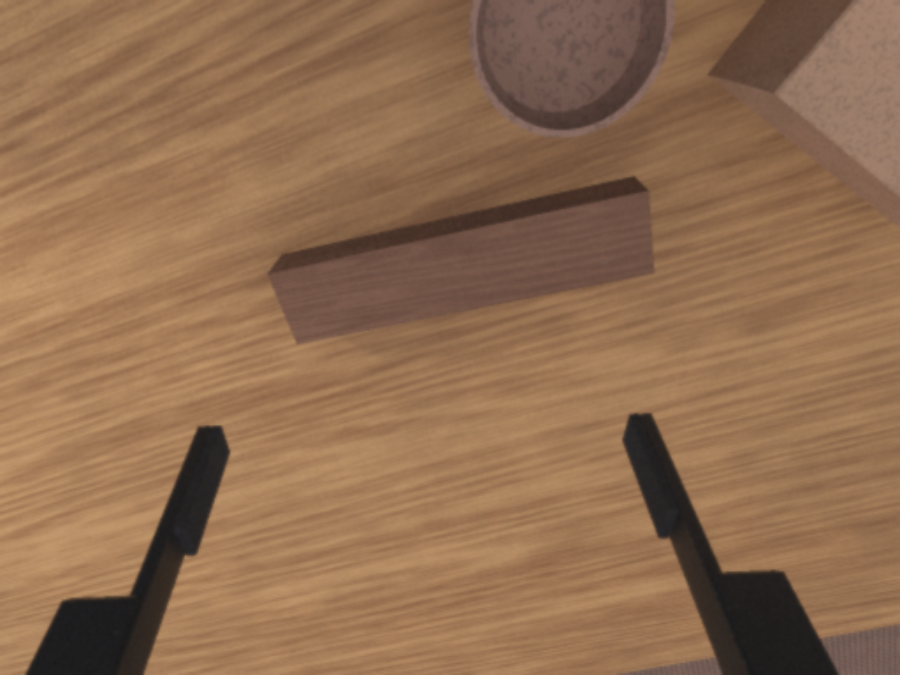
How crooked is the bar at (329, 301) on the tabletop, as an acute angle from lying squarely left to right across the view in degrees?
13
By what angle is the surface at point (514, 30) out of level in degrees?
0
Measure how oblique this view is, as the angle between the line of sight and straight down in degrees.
30
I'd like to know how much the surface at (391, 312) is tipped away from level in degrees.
0
